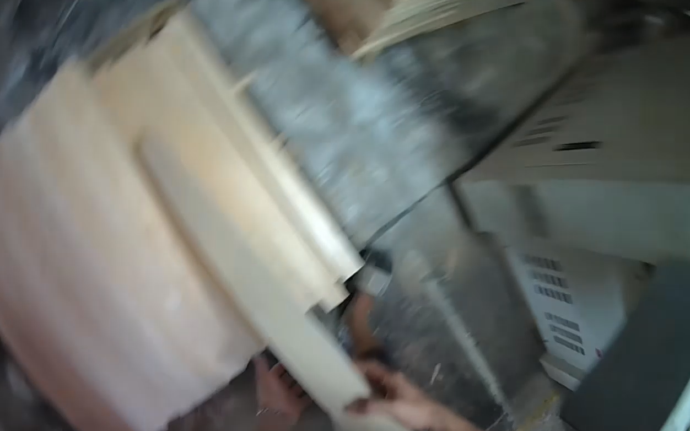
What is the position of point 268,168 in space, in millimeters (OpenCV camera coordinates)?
(-188, -118, 820)

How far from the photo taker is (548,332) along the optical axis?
3.738 feet

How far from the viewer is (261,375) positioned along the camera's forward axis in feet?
1.61

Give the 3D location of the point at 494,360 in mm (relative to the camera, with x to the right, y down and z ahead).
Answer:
(668, 627, 1292)

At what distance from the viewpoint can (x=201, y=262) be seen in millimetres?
676

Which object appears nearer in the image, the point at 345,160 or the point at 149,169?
the point at 149,169

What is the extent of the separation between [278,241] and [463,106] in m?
0.84

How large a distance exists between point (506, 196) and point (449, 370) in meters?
0.82

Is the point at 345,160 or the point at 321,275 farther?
the point at 345,160

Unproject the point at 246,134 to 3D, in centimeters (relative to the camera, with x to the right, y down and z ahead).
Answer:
(-24.4, -20.5, 80.5)

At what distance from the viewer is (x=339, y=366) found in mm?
446

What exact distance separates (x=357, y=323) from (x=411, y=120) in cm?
67.9

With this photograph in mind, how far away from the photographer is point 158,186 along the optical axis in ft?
2.17

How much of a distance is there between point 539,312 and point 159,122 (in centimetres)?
140.5

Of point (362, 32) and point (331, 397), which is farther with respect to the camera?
point (362, 32)

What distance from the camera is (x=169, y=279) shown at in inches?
25.50

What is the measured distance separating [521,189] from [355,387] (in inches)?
26.64

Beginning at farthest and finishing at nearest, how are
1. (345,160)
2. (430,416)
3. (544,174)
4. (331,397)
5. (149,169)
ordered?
(345,160) > (544,174) > (149,169) > (331,397) > (430,416)

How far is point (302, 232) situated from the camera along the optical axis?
833 mm

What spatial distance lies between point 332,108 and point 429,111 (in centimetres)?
34.4

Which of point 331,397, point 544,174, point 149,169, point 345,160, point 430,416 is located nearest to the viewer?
point 430,416

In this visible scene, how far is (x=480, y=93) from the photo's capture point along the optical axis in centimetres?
117.9

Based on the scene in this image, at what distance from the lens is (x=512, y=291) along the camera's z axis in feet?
3.98
